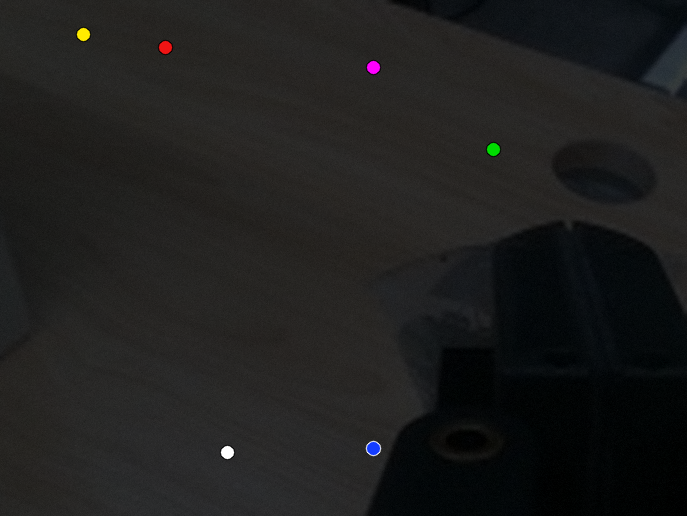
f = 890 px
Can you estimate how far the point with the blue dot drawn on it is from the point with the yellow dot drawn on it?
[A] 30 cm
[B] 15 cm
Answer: A
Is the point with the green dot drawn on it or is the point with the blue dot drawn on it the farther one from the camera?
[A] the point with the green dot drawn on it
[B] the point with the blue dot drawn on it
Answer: A
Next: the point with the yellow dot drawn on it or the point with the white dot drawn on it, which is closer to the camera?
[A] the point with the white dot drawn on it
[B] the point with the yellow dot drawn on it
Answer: A
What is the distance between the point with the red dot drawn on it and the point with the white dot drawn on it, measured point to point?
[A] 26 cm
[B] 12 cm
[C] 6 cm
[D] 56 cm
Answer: A
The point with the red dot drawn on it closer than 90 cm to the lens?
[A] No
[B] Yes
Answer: B
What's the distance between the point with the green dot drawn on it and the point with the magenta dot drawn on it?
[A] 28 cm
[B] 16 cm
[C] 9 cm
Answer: C
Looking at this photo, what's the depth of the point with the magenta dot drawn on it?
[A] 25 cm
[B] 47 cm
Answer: B
